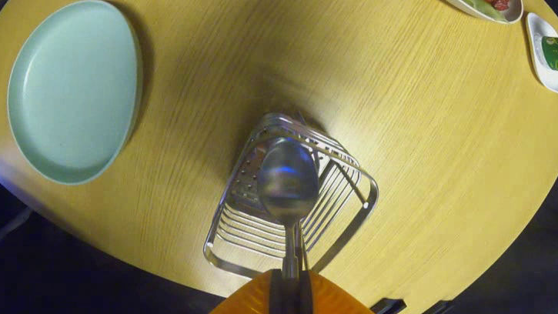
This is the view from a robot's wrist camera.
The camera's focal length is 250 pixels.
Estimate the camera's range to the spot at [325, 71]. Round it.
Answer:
Roughly 19 centimeters.
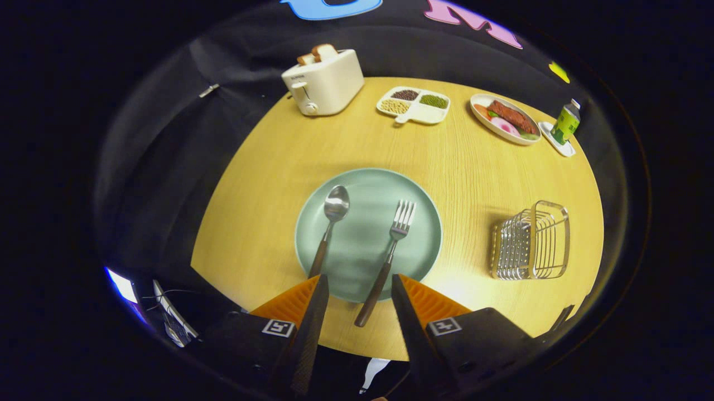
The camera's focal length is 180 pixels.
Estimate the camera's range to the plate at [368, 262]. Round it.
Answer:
Roughly 23 centimeters.
